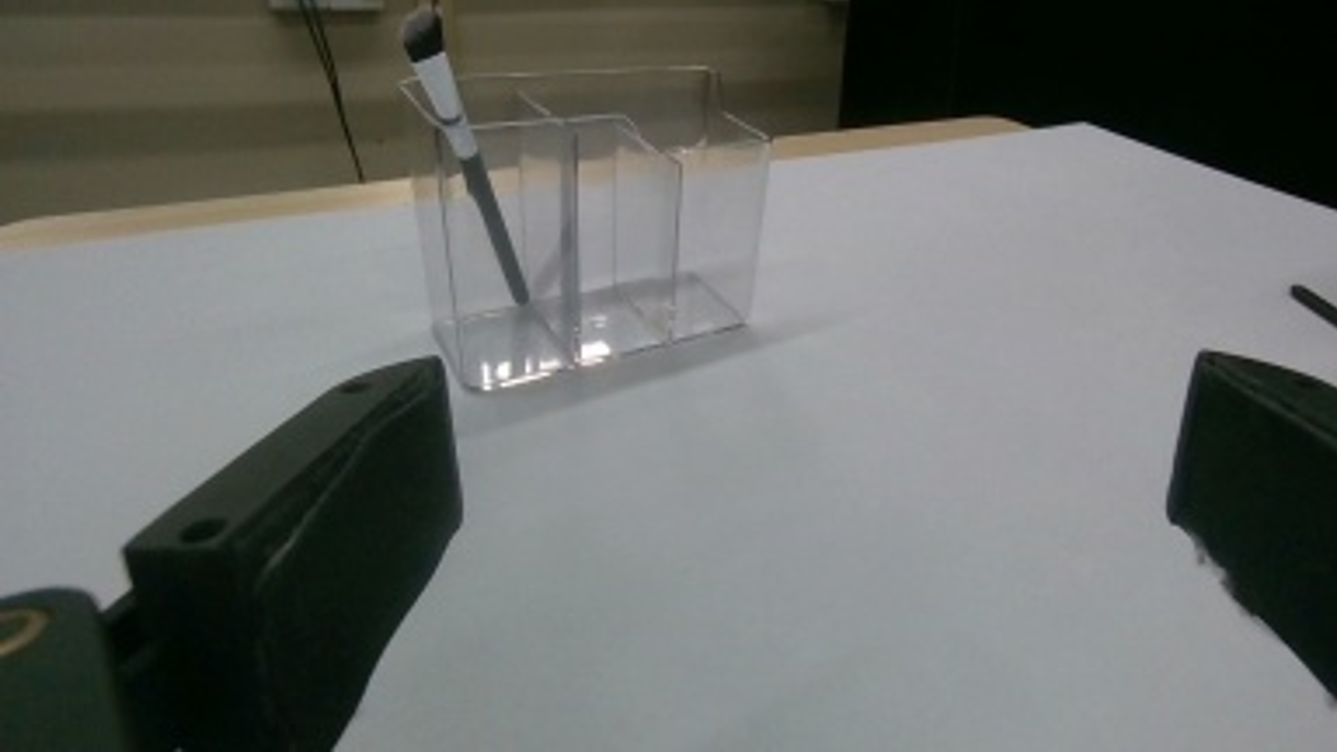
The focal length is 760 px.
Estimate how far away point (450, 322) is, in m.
0.274
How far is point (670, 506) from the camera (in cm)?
24.2
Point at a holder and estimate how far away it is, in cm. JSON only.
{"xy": [628, 168], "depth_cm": 26.6}
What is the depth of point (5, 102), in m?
1.092
